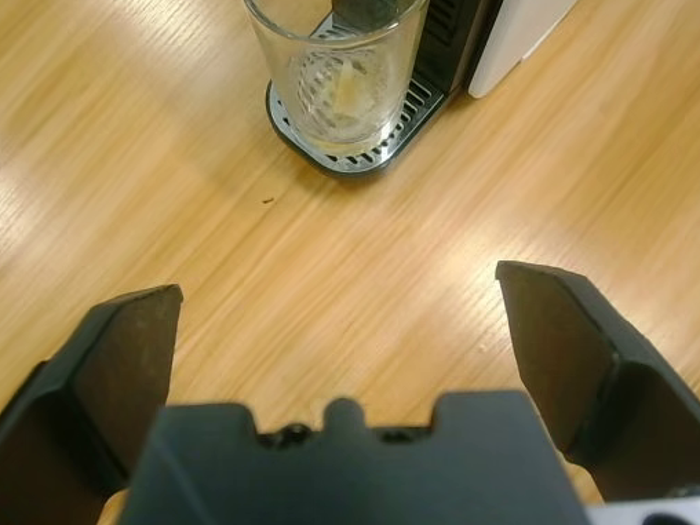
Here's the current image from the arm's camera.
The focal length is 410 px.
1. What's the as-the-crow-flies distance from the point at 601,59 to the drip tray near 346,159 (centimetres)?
18 centimetres.
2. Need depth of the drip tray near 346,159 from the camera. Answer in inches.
9 inches.
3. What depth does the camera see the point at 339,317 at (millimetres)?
236 millimetres.
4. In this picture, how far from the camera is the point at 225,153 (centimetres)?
26 centimetres.
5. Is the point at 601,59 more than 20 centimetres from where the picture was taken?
Yes.
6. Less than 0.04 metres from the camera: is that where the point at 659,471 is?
No.
